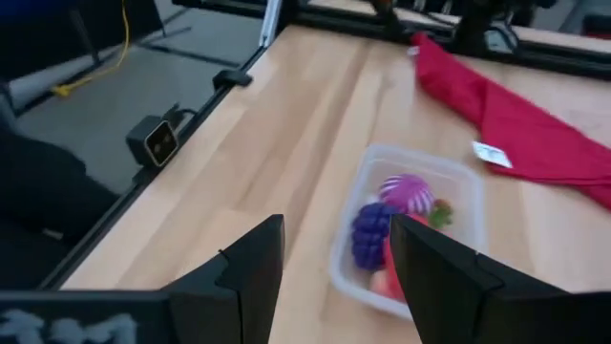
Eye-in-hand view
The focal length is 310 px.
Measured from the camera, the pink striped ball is 12.1 inches away.
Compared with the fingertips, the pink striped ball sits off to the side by 3.5 inches right.
